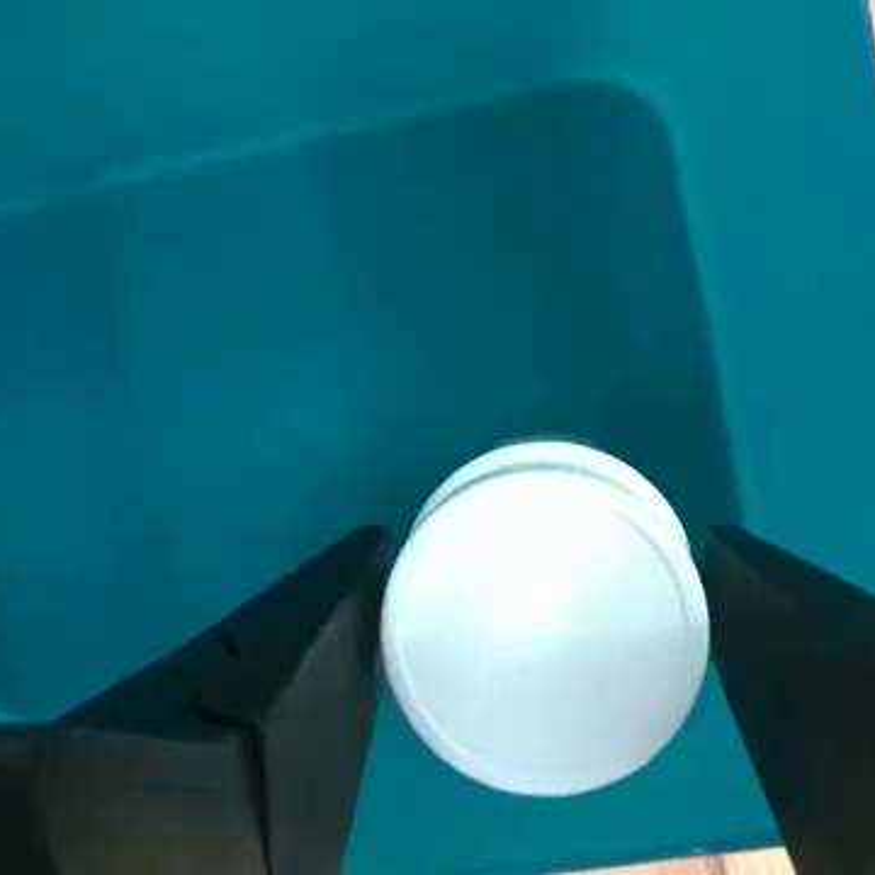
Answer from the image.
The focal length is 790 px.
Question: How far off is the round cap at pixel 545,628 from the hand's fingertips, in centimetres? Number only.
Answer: 2.1

